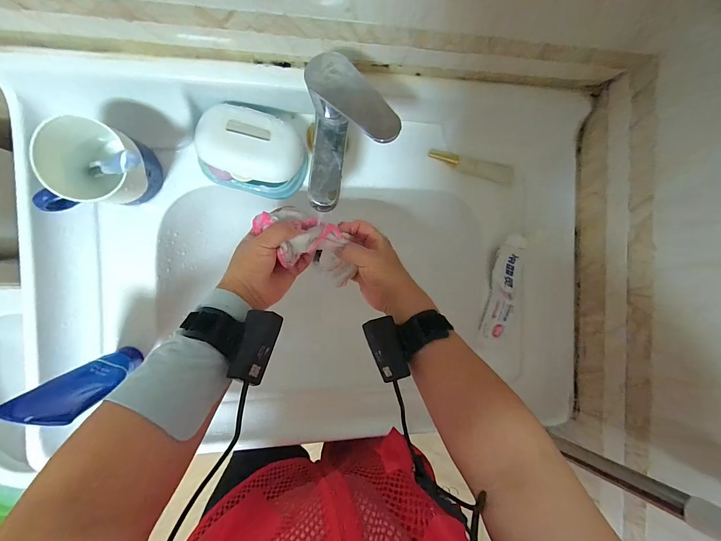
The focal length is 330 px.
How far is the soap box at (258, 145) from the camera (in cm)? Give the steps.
Edges: (195, 151), (308, 151)
True size ≈ 14.1 cm
Size in pixels = 308 - 195 = 113 px
Depth = focal length × true size / size in pixels = 330 × 14.1 / 113 = 41.2 cm
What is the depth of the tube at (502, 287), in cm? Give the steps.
Edges: (516, 233), (492, 340)
True size ≈ 16.7 cm
Size in pixels = √((516 - 492)² + (340 - 233)²) = 110 px
Depth = focal length × true size / size in pixels = 330 × 16.7 / 110 = 50.1 cm
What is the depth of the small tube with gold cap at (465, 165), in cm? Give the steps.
Edges: (428, 156), (514, 175)
True size ≈ 13.2 cm
Size in pixels = √((514 - 428)² + (175 - 156)²) = 88 px
Depth = focal length × true size / size in pixels = 330 × 13.2 / 88 = 49.5 cm
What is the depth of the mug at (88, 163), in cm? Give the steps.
Edges: (30, 163), (161, 163)
True size ≈ 15.0 cm
Size in pixels = 161 - 30 = 131 px
Depth = focal length × true size / size in pixels = 330 × 15.0 / 131 = 37.8 cm
